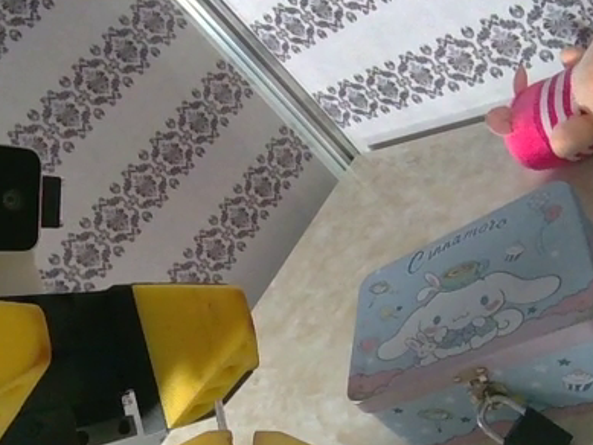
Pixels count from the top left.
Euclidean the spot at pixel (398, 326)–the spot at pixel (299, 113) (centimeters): 52.6
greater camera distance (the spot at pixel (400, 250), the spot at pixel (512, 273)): spot at pixel (400, 250)
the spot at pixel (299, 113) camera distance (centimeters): 89.5
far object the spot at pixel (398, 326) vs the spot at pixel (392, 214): spot at pixel (392, 214)
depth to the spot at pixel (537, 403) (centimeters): 37.9
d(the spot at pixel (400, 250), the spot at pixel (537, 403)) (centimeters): 27.9
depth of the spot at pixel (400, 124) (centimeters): 82.3
